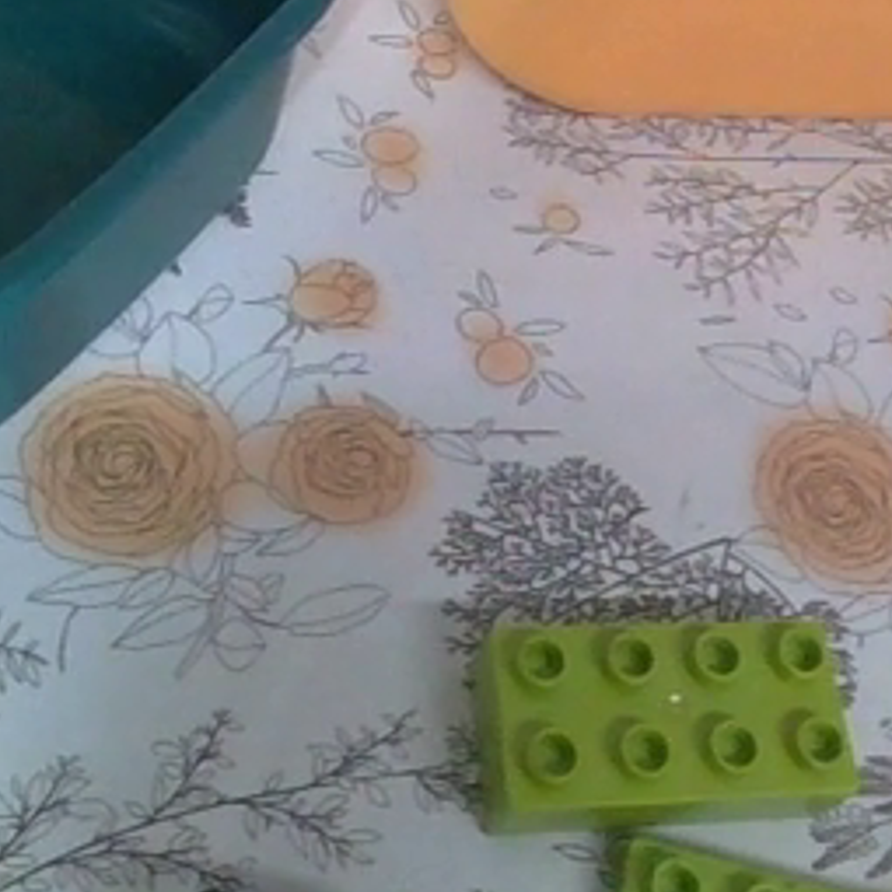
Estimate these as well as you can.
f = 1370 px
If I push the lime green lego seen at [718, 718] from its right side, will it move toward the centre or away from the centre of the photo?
toward the centre

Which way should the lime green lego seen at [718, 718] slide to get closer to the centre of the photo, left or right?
left

